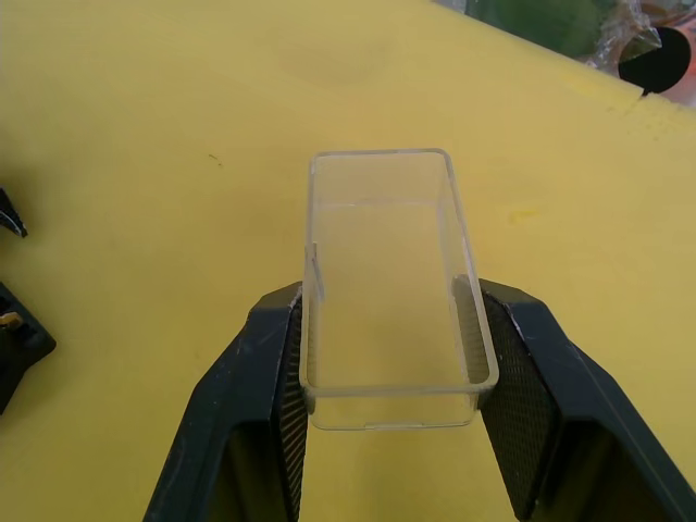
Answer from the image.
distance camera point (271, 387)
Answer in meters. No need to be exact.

0.06

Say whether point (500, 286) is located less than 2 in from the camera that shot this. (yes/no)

no

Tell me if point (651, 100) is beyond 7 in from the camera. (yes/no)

yes

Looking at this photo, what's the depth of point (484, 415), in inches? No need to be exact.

3

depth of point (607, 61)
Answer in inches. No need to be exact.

13

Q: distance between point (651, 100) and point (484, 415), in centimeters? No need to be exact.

28

